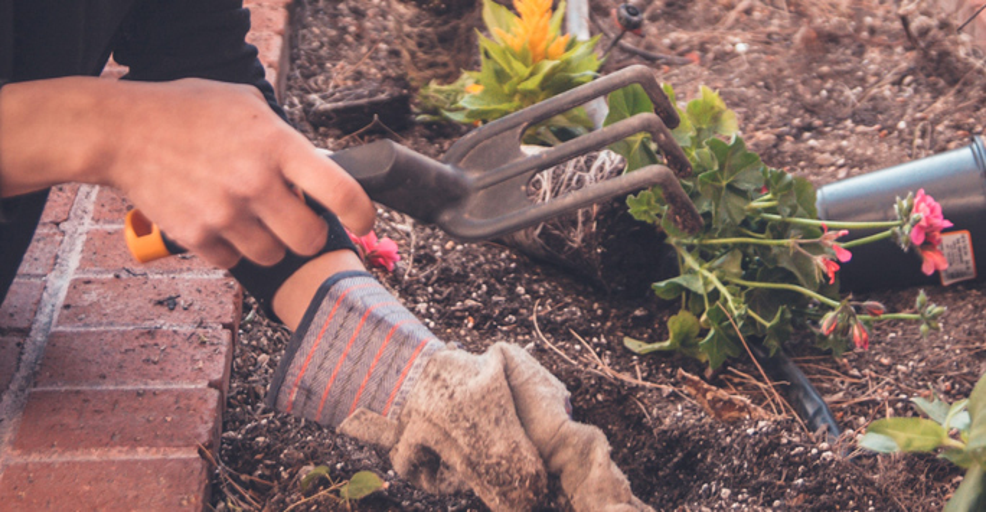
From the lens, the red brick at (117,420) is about 25 inches away.
